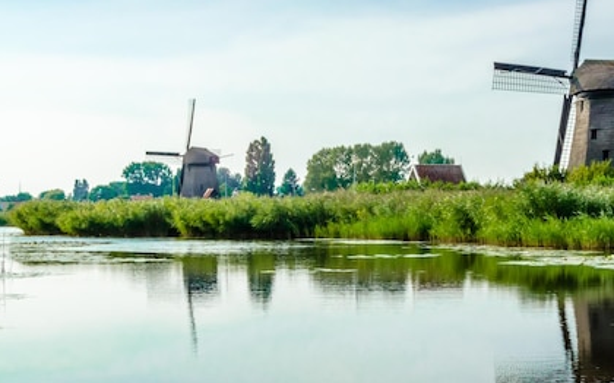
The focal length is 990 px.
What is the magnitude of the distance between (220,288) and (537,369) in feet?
28.6

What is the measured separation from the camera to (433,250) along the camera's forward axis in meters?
26.3

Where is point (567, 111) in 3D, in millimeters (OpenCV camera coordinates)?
(10823, -3305, 40796)

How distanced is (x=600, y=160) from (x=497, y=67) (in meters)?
5.88

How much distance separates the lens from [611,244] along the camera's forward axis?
24837 millimetres

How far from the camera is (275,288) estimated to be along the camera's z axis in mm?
16052

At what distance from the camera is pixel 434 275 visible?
17.9 metres

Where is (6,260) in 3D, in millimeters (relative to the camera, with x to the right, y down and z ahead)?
(-7754, 1798, 25665)

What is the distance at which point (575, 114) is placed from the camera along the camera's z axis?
132ft

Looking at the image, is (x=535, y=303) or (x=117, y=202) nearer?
(x=535, y=303)

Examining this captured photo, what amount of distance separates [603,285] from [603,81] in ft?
83.4

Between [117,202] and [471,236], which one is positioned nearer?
[471,236]

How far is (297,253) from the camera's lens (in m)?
26.7

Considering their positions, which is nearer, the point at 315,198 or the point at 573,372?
the point at 573,372

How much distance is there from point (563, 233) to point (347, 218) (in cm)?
1247

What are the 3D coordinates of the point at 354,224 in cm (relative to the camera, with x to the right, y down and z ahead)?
(172, 119, 3566)

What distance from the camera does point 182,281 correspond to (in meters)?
17.9

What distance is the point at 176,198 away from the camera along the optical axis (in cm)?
4731

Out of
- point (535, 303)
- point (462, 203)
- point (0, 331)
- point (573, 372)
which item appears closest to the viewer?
point (573, 372)

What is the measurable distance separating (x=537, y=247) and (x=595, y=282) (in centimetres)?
1095

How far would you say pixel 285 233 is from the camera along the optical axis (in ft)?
127

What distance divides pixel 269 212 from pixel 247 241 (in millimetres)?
2279

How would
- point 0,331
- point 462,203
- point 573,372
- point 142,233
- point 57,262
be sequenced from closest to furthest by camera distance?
point 573,372, point 0,331, point 57,262, point 462,203, point 142,233
